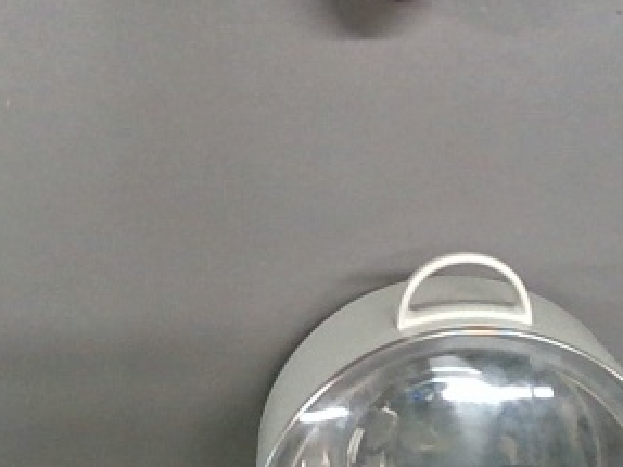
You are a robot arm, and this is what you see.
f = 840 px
Q: Estimate how far from the lens point x=400, y=224 is. (Unit: meters) A rough figure will do.
A: 0.56 m
Q: Estimate how far from the lens point x=509, y=216 is. (Unit: meters) A rough figure will do.
A: 0.56 m
Q: Estimate how far from the lens point x=574, y=433 is. (Unit: meters) A rough figure will do.
A: 0.54 m
Q: Estimate how far from the lens point x=242, y=279 is. (Unit: meters) A rough figure will do.
A: 0.57 m
Q: Estimate how far from the lens point x=576, y=209 is. (Unit: meters) A rough figure will do.
A: 0.56 m
Q: Estimate how far from the lens point x=118, y=170 is. (Unit: meters) A rough figure will do.
A: 0.55 m
Q: How far is point x=493, y=122 from where the picture was taken in meters? A rough figure will do.
A: 0.55 m
